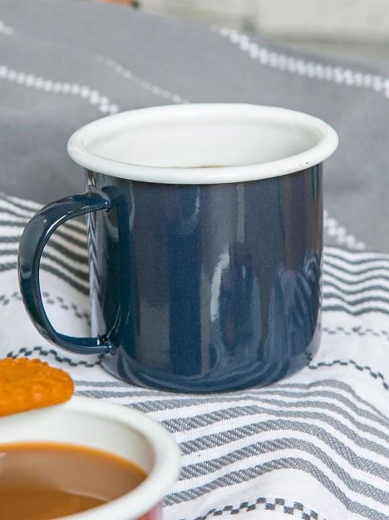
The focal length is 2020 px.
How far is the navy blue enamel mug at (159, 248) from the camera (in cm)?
61.6
